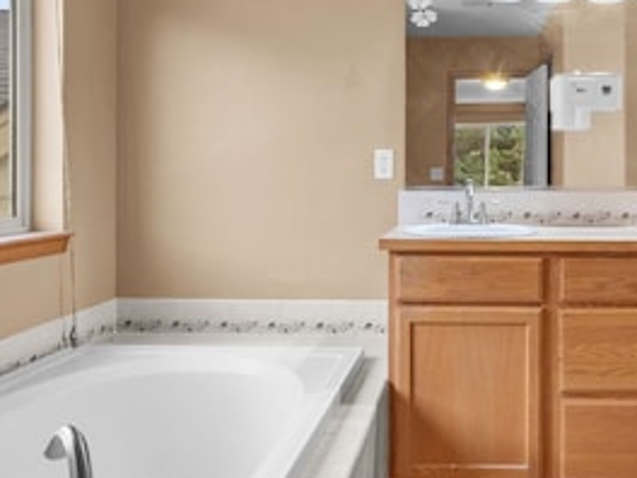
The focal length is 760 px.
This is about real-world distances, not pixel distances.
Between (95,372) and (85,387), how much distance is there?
0.24ft

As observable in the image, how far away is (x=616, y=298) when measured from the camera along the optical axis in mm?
2265

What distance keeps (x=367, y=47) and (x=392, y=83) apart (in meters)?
0.17

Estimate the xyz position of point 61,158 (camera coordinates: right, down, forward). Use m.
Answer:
(-0.85, -0.29, 2.80)

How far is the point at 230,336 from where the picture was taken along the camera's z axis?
297 cm

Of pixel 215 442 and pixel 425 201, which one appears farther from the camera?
pixel 425 201

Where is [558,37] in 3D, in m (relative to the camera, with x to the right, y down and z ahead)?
(0.92, -0.77, 2.77)

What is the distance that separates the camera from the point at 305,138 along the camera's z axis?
3001mm

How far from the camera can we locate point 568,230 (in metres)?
2.61

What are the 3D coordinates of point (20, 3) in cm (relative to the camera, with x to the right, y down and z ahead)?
(-97, -80, 272)

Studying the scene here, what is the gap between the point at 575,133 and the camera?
2784 mm

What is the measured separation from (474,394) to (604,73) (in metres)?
1.32

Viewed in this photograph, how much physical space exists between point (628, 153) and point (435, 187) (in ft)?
2.48

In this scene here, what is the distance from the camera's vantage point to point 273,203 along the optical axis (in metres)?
3.05

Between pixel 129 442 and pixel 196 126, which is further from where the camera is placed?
pixel 196 126

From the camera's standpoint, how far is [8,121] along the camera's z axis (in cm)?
274

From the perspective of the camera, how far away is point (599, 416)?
7.55ft

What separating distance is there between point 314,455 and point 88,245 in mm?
1501

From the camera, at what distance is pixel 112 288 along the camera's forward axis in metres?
3.18

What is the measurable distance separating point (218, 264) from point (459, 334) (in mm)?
1127

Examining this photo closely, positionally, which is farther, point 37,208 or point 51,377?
point 37,208
